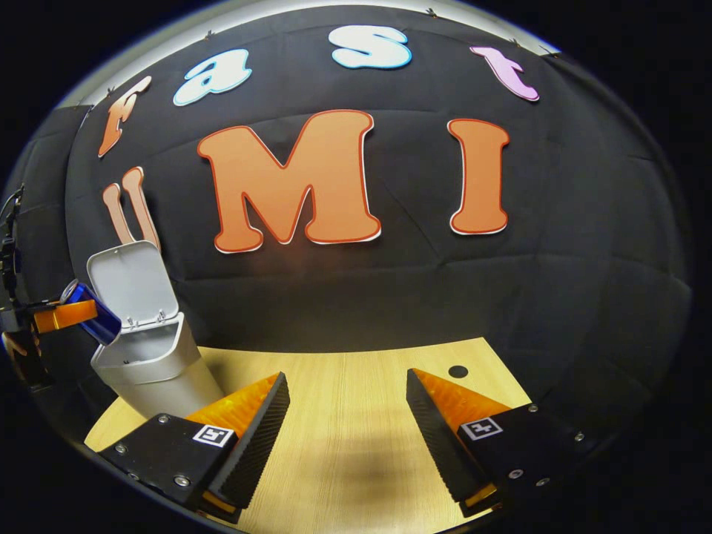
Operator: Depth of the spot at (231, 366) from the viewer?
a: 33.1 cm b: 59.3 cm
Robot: b
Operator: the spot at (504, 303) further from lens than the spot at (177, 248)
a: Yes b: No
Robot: a
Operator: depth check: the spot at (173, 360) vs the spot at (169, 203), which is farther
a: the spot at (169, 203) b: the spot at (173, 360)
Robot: a
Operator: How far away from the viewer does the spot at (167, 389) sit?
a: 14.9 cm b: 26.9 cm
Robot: b
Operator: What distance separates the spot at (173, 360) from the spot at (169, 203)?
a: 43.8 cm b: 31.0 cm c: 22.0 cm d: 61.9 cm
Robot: a
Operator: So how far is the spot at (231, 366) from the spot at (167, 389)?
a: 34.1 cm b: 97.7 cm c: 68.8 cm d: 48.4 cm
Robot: a
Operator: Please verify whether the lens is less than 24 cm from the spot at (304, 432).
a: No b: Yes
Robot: a
